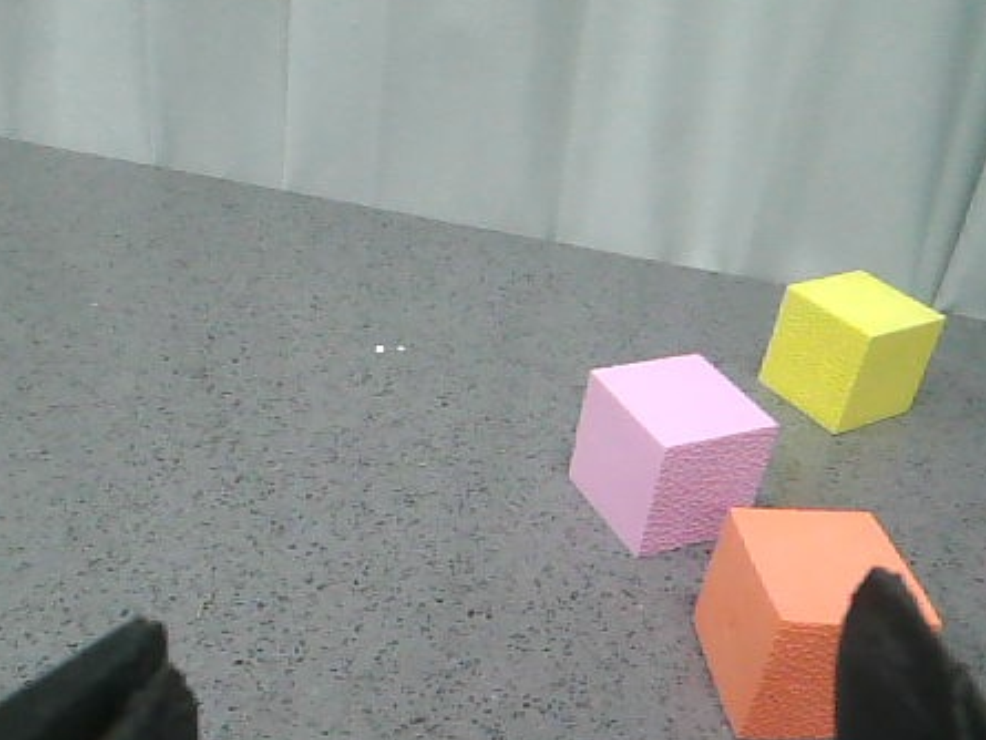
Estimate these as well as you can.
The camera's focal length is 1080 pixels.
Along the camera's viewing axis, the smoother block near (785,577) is 37.4 cm out.
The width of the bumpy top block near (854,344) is 8.3 cm.
